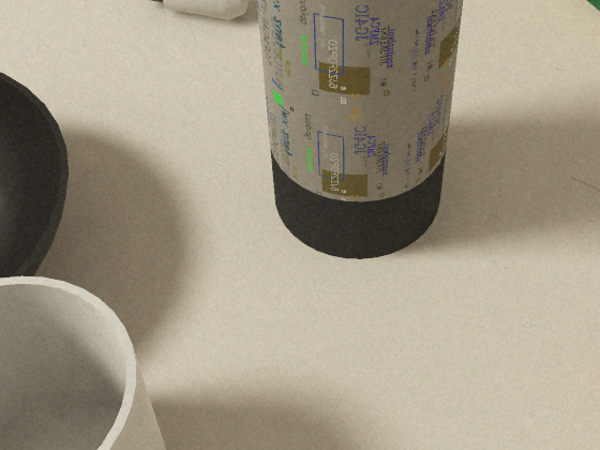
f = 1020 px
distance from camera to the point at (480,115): 0.492 meters
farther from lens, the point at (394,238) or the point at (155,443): the point at (394,238)
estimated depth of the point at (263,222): 0.456 meters
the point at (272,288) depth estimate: 0.434 meters
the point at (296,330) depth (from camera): 0.421 meters
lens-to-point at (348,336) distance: 0.418 meters
